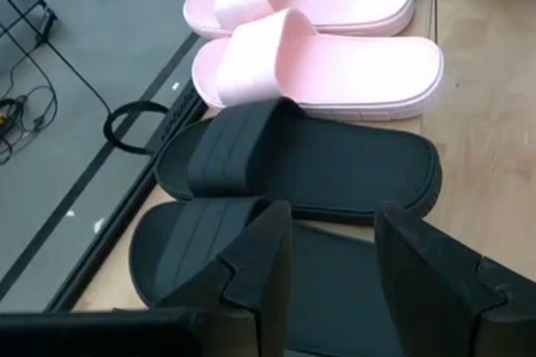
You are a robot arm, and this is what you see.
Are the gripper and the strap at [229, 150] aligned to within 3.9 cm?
no
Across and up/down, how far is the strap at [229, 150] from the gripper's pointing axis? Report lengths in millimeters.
Move the gripper 58 mm to the left and 64 mm down.
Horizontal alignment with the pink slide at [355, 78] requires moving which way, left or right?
Right, no doubt.
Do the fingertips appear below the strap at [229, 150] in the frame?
Yes.
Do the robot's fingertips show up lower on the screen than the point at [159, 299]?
No.
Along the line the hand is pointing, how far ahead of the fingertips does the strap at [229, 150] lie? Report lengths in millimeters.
Close to 211 mm.
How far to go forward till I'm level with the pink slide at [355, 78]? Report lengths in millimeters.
I'd say 282 mm.
